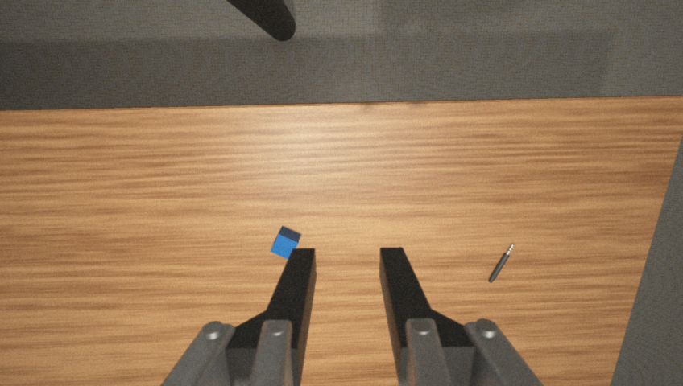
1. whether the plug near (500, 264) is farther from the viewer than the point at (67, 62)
no
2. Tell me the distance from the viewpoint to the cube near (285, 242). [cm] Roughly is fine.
Close to 36 centimeters.
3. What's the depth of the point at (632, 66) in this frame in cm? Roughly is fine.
Roughly 115 centimeters from the viewpoint.
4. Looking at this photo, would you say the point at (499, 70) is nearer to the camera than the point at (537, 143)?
no
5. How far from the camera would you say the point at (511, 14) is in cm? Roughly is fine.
Close to 109 centimeters.
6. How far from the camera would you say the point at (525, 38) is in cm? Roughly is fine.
Around 111 centimeters.
